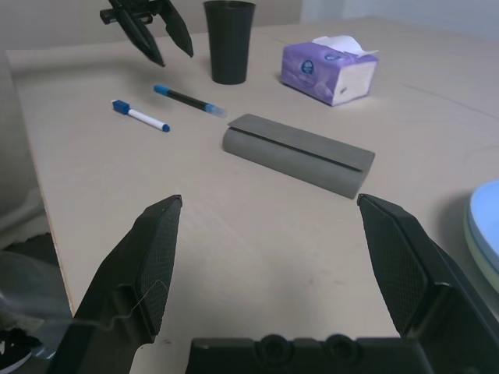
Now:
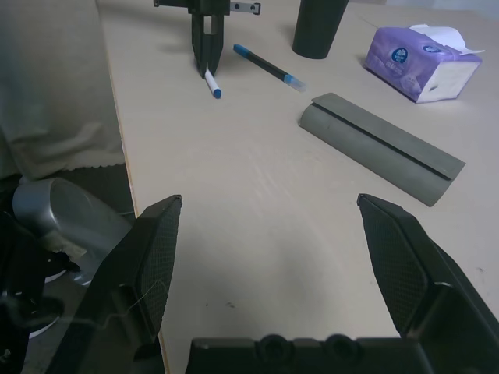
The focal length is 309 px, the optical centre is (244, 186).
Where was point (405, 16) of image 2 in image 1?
[315, 30]
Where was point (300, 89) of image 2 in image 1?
[221, 115]
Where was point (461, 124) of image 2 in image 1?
[374, 117]
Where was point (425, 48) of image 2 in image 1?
[326, 57]
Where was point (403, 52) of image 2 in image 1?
[309, 64]
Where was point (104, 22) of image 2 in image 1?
[19, 88]
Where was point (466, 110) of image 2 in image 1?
[377, 104]
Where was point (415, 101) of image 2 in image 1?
[331, 105]
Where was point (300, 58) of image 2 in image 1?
[221, 86]
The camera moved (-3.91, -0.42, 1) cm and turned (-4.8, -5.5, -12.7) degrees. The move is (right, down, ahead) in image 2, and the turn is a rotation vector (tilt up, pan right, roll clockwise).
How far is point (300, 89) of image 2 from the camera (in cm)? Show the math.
Match in image 1: (221, 115)
Lens distortion: small
Without the rotation = (221, 115) rotated by (4.8, 5.5, 12.7) degrees = (270, 87)
Disparity in x = 270 - 300 = -30 px
Pixels from centre = 270 - 244 = 26 px
Depth = (focal length × move right - pixels from centre × move ahead) / disparity = (309 × (-3.91) - 26 × 1) / (-30) = (-1208.19 - 26) / (-30) = -1234.19 / (-30) = 41.1 cm
